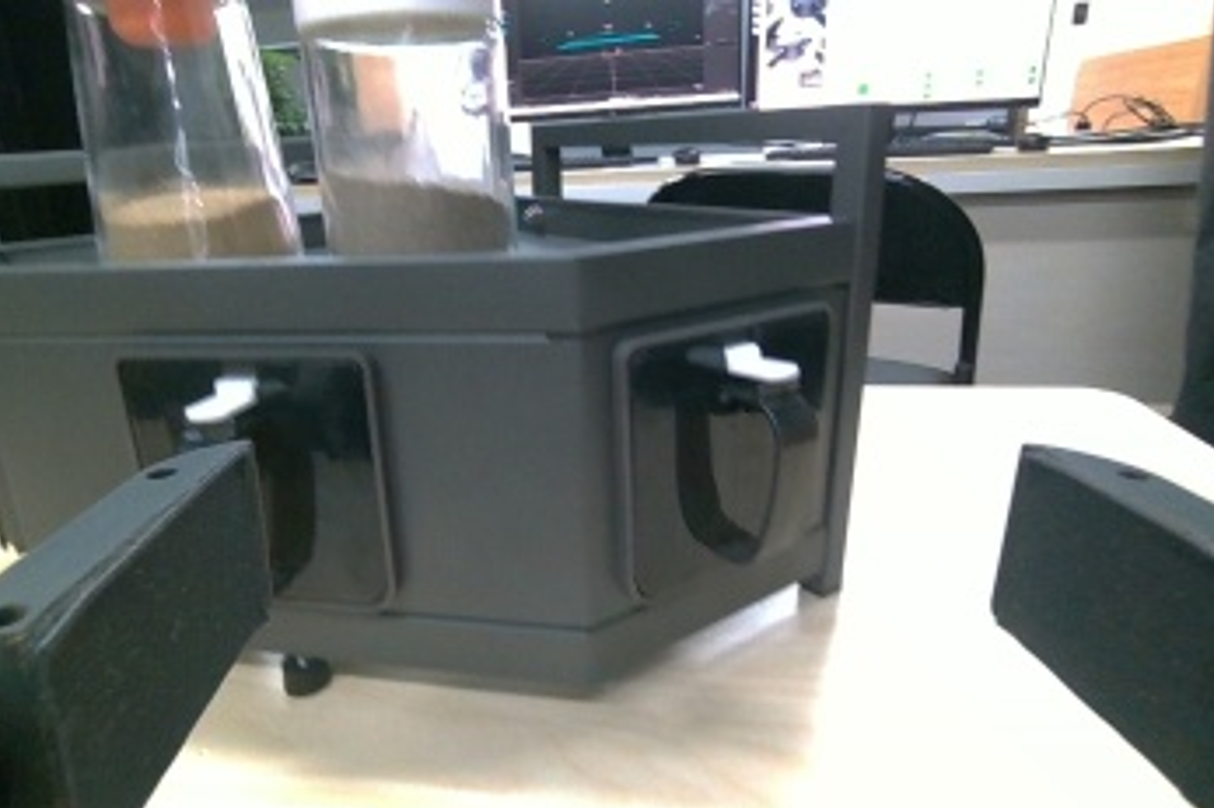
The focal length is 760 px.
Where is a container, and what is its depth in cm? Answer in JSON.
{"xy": [404, 57], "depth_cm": 21.1}
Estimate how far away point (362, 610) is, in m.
0.225
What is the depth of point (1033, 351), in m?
1.514
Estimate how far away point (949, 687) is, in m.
0.224
